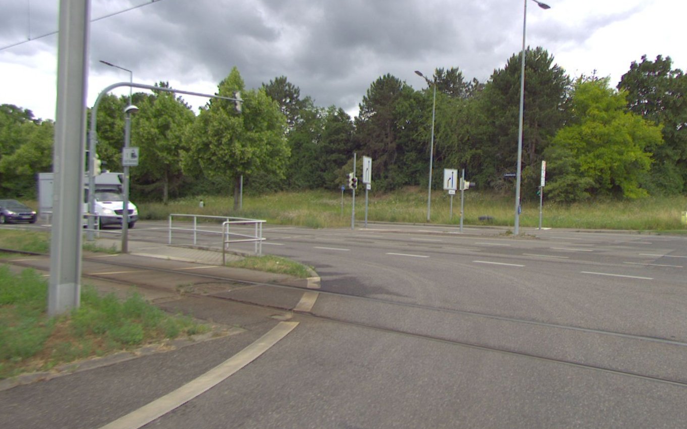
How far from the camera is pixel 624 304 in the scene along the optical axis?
7.56 metres

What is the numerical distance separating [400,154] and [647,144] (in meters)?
25.9

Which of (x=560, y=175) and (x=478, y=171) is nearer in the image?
(x=560, y=175)

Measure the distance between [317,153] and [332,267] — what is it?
50653mm

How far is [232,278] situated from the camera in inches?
429

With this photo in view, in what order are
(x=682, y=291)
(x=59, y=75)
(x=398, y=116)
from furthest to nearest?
(x=398, y=116) → (x=682, y=291) → (x=59, y=75)

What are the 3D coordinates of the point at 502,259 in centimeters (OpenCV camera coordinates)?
(463, 125, 1431)

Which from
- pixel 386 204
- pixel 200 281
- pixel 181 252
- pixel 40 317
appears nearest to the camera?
pixel 40 317

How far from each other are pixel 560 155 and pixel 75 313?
44.0 metres

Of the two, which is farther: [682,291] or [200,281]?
[200,281]

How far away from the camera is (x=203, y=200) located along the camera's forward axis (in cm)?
6404

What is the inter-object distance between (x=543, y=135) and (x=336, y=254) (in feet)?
153

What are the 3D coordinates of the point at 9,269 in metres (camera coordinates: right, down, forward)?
(-6.31, 1.00, 10.05)

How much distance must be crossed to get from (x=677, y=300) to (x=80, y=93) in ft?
30.7

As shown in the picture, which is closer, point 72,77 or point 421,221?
point 72,77

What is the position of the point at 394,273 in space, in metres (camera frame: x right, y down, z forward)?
(1.18, 1.30, 11.33)

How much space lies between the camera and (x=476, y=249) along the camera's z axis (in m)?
17.5

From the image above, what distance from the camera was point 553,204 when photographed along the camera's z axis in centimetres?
4459

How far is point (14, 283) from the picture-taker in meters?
8.84

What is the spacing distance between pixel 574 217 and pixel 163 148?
31501 millimetres

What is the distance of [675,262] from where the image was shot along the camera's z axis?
45.0ft

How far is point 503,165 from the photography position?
2116 inches

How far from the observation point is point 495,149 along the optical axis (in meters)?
50.4
